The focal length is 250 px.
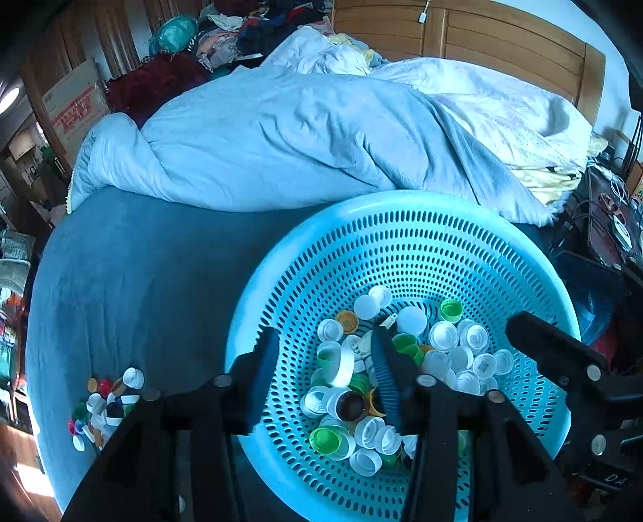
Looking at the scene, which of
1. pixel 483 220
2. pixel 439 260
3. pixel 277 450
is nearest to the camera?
pixel 277 450

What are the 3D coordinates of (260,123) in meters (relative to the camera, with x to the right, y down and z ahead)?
(-0.144, -0.346, 0.486)

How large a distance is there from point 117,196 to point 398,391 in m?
0.98

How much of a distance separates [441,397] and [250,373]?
0.07 metres

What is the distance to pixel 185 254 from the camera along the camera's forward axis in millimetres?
414

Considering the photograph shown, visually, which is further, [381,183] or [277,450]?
[381,183]

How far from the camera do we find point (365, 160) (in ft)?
1.23

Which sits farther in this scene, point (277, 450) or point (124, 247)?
point (124, 247)

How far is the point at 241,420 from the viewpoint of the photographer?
0.06 metres

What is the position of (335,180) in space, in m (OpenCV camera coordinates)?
(0.023, -0.166, 0.424)

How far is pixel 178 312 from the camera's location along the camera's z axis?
13.48 inches

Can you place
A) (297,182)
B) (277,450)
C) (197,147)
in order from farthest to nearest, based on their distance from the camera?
(197,147)
(297,182)
(277,450)

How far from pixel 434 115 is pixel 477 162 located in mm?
143

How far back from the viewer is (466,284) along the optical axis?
298 millimetres

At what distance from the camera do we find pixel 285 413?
8.13 inches

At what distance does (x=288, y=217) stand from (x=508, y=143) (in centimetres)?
48.3

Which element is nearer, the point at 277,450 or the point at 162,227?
the point at 277,450

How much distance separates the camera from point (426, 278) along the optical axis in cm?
31.8

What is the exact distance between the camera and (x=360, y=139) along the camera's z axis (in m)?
0.36

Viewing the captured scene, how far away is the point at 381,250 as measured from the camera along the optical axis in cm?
31.2

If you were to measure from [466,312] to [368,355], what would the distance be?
15.3 centimetres

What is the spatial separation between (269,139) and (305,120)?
0.09 m

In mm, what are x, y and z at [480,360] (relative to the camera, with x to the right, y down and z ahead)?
(185, 104, 234)
